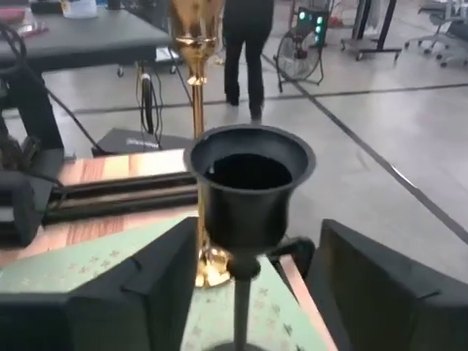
<question>Which direction along the image's vertical axis must the gripper shift to point at the black holder at (248, 161)?</question>
<answer>up</answer>
<question>Which direction along the image's vertical axis must the gripper shift to point at the tall gold holder at (194, 14)?</question>
<answer>up</answer>
<question>How far is the tall gold holder at (194, 14) beyond where the jaws currently end, along the gripper axis in millimeters?</question>
<answer>78 millimeters</answer>
<question>Compared with the jaws, is the tall gold holder at (194, 14) on the left or the right?</question>
<answer>left</answer>
